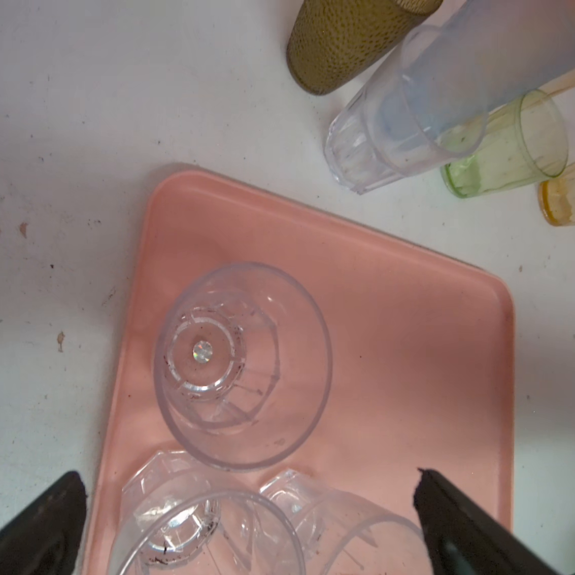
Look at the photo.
How far does the hand have to reach forward to get level with the pink tray seen at <417, 313> in cm? Format: JSON
=> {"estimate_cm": 21.4}
How far does the hand have to reach forward to get level with the dimpled olive-brown tumbler seen at <343, 32> in cm? Format: JSON
=> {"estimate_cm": 21.5}
Up or down, in the image from the gripper's camera, to point the fingers at the dimpled olive-brown tumbler seen at <343, 32>? Format: JSON
=> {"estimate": "up"}
Looking at the gripper, is the dimpled olive-brown tumbler seen at <343, 32> off to its left or its right? Format: JSON
=> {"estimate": "right"}
Is the pink tray seen at <417, 313> to your left, gripper-wise? Format: JSON
=> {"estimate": false}
